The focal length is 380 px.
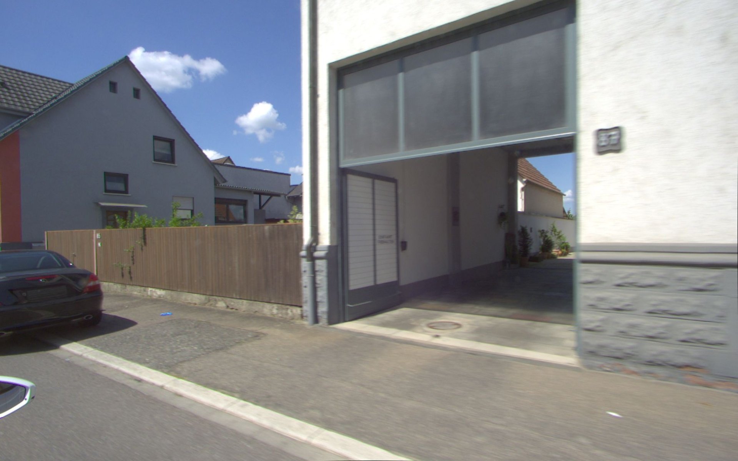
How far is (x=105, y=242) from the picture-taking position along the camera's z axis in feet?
33.7

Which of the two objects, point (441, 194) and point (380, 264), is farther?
point (441, 194)

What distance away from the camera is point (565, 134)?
4.32 m

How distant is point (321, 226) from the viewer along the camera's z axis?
20.1ft

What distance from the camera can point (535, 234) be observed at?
17113mm

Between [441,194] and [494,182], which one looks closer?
[441,194]

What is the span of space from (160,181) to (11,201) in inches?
230

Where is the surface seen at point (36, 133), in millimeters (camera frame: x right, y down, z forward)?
(-13791, -4141, 15629)

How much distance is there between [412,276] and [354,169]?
2.82m

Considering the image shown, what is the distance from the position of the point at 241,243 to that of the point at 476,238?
7101mm

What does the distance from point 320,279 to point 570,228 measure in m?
22.9

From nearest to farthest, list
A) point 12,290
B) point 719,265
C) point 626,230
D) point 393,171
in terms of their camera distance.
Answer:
point 719,265, point 626,230, point 12,290, point 393,171

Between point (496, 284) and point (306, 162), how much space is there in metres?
6.27

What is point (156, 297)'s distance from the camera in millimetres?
8745

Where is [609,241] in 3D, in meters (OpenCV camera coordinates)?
(2.51, 0.04, 3.95)

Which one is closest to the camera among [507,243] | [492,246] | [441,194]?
[441,194]

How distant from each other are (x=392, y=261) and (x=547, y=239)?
12.6m

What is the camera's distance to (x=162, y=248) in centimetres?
870

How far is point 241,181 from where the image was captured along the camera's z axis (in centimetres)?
3404

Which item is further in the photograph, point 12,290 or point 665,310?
point 12,290

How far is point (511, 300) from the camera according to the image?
25.5 ft

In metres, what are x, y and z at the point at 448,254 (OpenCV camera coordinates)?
(2.08, 0.41, 9.88)

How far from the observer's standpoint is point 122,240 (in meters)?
9.72
